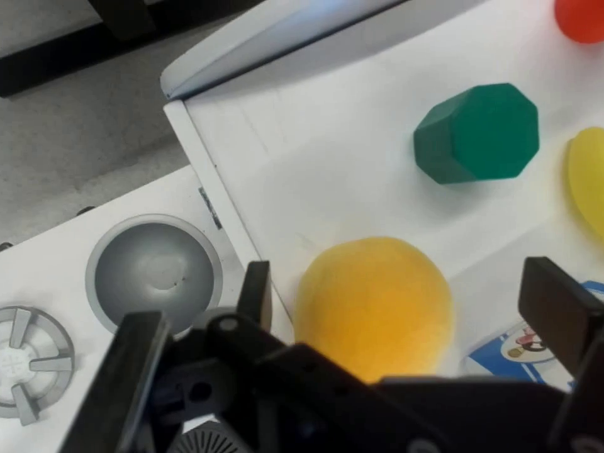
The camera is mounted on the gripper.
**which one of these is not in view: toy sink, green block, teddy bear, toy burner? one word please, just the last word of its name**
bear

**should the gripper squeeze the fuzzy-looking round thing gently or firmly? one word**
gently

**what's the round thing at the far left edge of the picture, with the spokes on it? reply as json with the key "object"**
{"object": "toy stove burner"}

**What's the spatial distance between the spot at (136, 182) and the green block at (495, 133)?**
94 cm

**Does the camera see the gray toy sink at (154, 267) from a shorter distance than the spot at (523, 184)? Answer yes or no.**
no

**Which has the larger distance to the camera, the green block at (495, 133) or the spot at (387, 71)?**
the spot at (387, 71)

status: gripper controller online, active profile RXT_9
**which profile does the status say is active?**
the active profile is RXT_9.

